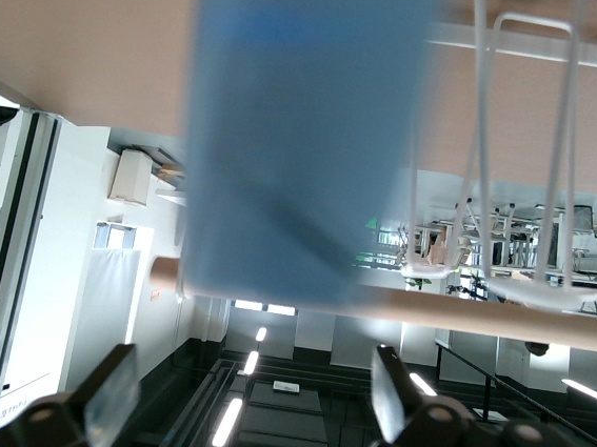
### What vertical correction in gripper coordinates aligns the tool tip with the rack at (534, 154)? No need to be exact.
Up 3 in

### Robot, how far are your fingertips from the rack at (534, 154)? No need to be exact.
Roughly 17 in

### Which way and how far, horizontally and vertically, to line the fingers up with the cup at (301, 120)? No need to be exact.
Right 1 in, up 4 in

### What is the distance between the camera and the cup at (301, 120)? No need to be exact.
Roughly 5 in

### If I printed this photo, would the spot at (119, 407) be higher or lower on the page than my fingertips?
Lower

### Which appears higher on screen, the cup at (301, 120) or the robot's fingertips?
The cup at (301, 120)

